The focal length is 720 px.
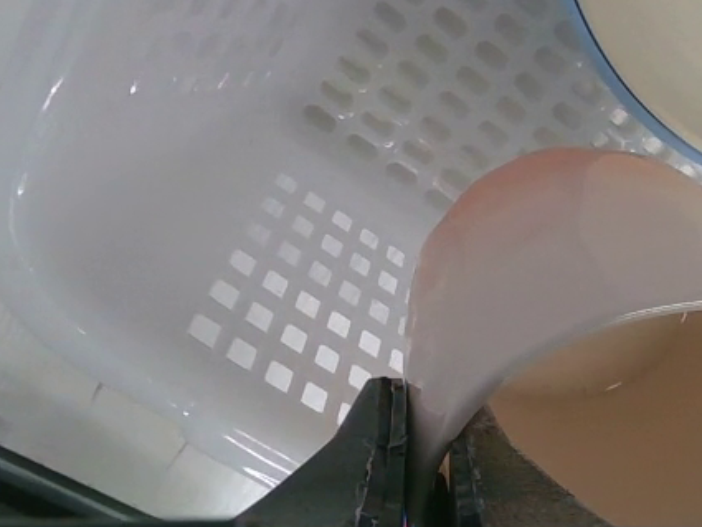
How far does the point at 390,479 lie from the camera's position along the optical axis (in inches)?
3.52

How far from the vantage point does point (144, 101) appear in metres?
0.160

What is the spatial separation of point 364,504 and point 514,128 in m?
0.191

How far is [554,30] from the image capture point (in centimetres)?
23.3

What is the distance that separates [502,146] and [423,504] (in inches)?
6.82

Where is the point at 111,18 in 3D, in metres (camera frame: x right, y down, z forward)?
(-0.043, -0.044, 0.136)

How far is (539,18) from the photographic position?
0.762 feet

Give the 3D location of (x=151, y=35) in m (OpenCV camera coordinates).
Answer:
(-0.041, -0.046, 0.152)

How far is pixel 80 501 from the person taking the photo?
1.057 ft

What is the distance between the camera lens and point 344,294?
0.216 meters

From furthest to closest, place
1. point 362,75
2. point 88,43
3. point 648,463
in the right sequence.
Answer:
point 362,75 > point 648,463 > point 88,43

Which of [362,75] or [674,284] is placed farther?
[362,75]

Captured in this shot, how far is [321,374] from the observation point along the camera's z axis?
188 millimetres

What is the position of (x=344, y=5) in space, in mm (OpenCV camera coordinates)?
(-3, -82, 235)

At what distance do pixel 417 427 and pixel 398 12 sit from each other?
165mm

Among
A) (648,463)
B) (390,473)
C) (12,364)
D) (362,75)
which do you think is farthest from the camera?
(12,364)

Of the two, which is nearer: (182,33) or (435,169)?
(182,33)

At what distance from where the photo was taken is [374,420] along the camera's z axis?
0.366ft

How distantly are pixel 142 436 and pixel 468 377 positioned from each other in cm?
23.6

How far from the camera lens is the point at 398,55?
0.240 metres

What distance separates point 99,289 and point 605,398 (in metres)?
0.122

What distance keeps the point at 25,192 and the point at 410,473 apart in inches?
3.63

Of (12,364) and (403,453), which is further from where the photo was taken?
(12,364)
